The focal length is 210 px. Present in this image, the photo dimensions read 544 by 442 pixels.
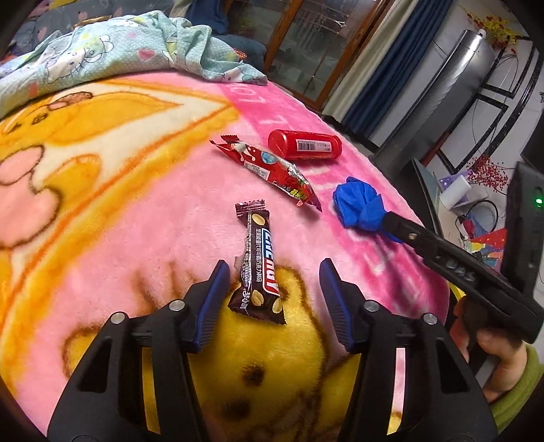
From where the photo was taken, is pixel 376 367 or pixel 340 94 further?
pixel 340 94

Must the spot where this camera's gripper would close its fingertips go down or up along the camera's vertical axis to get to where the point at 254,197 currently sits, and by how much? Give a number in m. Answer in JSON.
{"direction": "up", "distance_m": 0.050}

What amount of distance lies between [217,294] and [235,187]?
0.09 metres

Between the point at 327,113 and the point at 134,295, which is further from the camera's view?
the point at 327,113

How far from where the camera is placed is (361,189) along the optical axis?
0.19 m

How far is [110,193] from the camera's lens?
11.4 cm

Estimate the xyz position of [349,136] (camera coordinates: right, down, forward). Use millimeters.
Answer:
(807, -837, 1966)

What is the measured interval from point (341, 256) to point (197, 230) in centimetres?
11.2

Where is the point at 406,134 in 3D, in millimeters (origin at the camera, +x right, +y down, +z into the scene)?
(1152, -702, 1430)

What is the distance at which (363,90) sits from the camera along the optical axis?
1525 mm

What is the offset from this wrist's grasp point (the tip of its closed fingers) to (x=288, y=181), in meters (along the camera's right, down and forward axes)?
(0.014, -0.063, 0.035)

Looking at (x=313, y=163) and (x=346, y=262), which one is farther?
(x=313, y=163)

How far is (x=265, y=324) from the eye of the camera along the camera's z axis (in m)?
0.11

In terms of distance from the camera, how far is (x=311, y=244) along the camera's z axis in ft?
0.52

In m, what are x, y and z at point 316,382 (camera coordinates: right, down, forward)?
(0.027, 0.099, 0.093)

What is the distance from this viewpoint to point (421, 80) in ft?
4.26

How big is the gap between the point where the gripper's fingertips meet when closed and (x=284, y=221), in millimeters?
45

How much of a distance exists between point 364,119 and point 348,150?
1799 mm

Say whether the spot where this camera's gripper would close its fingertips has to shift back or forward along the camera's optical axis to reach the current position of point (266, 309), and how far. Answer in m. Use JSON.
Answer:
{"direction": "back", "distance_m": 0.028}

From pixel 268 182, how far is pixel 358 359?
0.525 ft

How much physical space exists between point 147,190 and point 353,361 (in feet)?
0.60

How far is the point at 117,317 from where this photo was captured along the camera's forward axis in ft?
0.20

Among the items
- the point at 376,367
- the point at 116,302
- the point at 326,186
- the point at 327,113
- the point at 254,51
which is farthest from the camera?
the point at 327,113

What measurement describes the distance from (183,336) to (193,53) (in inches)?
14.90

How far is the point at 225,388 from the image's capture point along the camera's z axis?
0.253 ft

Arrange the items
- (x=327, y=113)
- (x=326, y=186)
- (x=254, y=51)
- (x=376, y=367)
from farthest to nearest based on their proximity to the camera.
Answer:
(x=327, y=113) > (x=254, y=51) > (x=326, y=186) > (x=376, y=367)

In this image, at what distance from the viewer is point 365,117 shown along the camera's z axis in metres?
1.68
